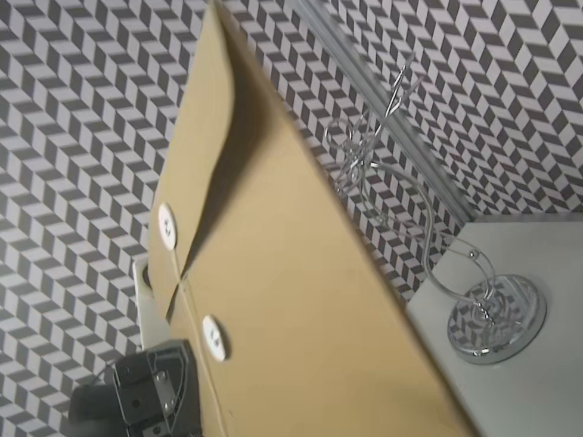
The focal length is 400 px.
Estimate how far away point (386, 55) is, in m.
0.688
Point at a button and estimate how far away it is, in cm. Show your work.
Pixel: (211, 331)
Edge pixels: (206, 316), (220, 360)
Span in the image = √((220 - 206)² + (360 - 316)²) = 46 px
Real span ≈ 2.3 cm
Distance = focal length · real span / span in the image = 400 · 2.3 / 46 = 20.0 cm
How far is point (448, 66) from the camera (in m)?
0.606
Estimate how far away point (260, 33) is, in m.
0.682
